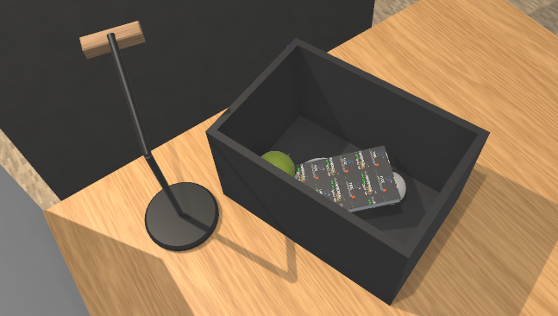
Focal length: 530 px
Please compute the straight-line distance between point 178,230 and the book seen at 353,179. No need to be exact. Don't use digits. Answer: Thirty-five centimetres.
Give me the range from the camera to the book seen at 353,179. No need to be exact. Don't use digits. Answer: One hundred centimetres.
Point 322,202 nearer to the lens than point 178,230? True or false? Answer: True.
